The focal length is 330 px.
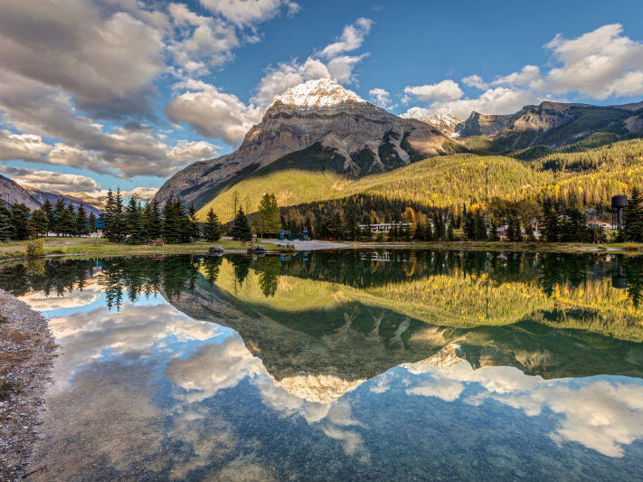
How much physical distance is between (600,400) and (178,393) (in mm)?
13357

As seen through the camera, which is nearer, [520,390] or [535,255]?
[520,390]

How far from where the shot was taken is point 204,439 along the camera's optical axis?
7871 mm

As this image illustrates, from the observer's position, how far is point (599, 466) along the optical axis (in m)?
7.07

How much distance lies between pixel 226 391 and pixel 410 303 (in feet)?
57.0

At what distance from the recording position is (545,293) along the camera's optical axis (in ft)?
93.2

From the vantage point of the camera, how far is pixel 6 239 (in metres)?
71.4

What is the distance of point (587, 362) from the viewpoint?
13.3 m

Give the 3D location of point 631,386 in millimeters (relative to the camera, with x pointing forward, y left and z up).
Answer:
(11099, -10686, -5026)

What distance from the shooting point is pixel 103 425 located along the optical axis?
8302 millimetres

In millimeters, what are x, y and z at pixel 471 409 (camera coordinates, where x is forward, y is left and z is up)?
(9748, -4529, -5079)

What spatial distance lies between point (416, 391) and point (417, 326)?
322 inches

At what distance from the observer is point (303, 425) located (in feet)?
28.6

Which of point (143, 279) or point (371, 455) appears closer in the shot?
point (371, 455)

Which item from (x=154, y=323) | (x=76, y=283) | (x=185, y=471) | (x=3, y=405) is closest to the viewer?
(x=185, y=471)

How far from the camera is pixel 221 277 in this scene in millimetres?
37804

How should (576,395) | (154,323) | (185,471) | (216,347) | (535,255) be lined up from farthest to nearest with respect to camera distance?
(535,255), (154,323), (216,347), (576,395), (185,471)

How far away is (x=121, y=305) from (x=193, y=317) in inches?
264

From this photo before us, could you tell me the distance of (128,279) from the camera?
3437 cm

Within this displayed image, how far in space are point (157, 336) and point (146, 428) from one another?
28.6 ft

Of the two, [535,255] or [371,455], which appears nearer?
[371,455]

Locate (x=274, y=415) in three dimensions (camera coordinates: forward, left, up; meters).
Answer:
(9.16, 1.32, -4.93)

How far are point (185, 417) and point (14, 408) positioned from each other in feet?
14.7
